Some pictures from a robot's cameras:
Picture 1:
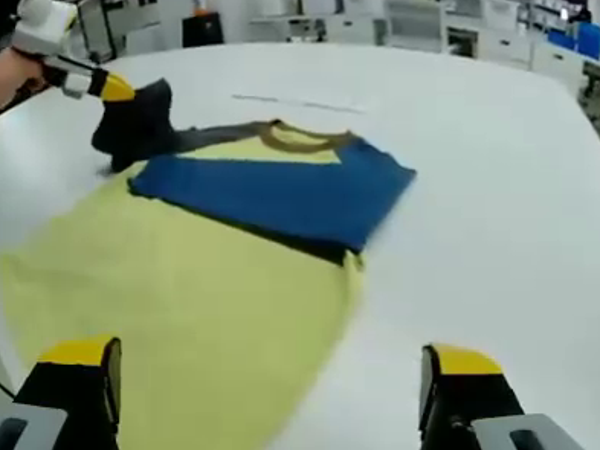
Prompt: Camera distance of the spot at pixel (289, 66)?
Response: 702 mm.

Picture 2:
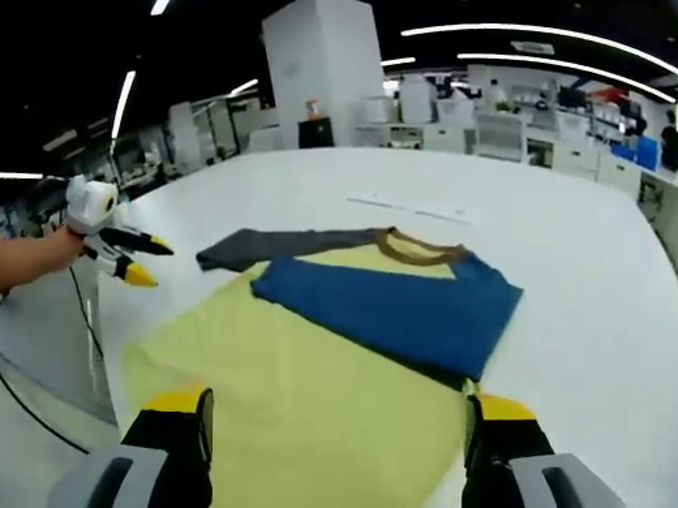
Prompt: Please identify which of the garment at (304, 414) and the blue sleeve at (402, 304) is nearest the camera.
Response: The garment.

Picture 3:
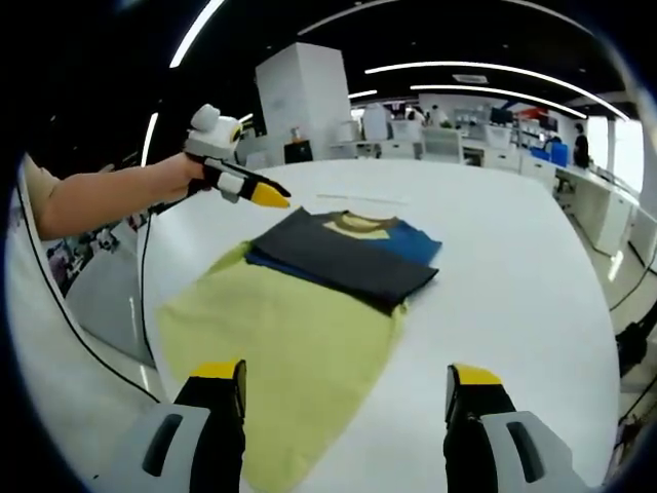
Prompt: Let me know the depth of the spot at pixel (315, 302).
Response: 265 mm.

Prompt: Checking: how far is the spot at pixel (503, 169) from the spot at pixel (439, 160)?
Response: 689 mm.

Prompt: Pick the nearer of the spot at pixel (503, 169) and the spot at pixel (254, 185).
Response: The spot at pixel (254, 185).

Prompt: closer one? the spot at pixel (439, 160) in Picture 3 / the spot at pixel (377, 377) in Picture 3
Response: The spot at pixel (377, 377) in Picture 3.

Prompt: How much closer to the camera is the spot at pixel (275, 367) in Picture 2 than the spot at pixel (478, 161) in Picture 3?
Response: 1539 mm.

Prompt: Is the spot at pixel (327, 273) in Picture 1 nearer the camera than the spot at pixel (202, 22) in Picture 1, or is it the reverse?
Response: The spot at pixel (327, 273) in Picture 1.

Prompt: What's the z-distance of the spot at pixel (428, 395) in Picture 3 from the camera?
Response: 145 mm.

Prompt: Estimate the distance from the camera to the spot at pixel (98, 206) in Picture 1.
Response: 341 mm.

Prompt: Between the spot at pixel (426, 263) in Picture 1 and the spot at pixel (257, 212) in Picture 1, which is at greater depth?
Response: The spot at pixel (257, 212) in Picture 1.

